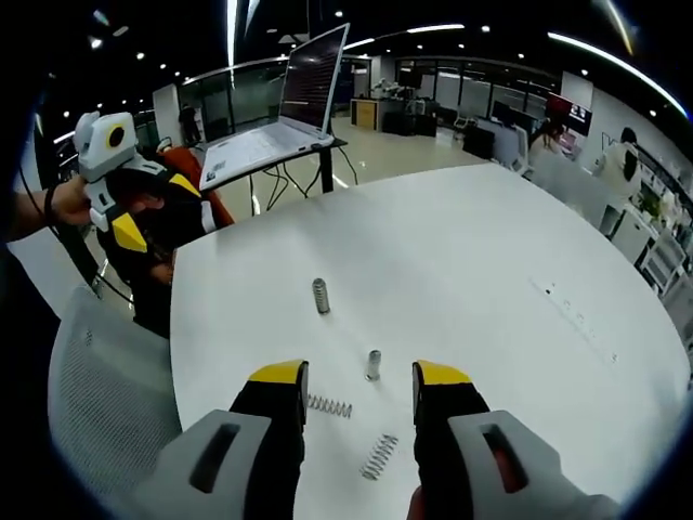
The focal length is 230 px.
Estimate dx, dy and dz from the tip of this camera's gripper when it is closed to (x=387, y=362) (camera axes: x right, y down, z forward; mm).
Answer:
(32, 48, 118)

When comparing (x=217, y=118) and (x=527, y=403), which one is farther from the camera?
(x=217, y=118)

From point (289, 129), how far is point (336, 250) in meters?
0.350

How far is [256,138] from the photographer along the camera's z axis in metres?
0.473

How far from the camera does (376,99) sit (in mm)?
4076

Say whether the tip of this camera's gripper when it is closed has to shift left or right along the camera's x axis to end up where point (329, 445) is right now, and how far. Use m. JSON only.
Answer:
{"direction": "left", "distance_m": 0.030}

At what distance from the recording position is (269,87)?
3.999m

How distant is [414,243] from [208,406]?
0.402 m

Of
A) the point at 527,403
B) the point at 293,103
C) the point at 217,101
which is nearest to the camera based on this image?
the point at 527,403

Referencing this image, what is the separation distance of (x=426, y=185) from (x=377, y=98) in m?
5.075

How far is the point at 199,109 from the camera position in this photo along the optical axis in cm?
368.4

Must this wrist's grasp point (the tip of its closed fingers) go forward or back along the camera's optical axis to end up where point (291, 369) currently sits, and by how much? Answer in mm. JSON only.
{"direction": "back", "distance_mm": 31}

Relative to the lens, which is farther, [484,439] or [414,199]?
[414,199]

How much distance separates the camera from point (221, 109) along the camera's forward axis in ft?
12.915

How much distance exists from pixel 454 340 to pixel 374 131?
524.5 centimetres

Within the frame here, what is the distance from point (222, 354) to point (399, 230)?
0.361 metres

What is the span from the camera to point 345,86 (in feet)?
14.788

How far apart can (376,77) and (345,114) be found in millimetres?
1315

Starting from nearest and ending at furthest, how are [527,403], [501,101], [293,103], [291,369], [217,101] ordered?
1. [291,369]
2. [527,403]
3. [293,103]
4. [501,101]
5. [217,101]

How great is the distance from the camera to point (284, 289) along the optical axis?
0.323 meters

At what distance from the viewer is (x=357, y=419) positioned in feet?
0.643

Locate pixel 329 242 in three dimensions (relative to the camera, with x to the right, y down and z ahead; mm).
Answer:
(-45, -41, 401)

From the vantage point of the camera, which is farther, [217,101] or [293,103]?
[217,101]

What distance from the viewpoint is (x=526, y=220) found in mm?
476

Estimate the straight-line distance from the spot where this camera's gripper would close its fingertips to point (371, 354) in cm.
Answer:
7.2

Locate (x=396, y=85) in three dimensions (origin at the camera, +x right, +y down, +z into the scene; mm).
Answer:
(940, -4114, 3971)

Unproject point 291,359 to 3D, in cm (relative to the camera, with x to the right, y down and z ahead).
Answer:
(-7.5, 10.9, 24.6)
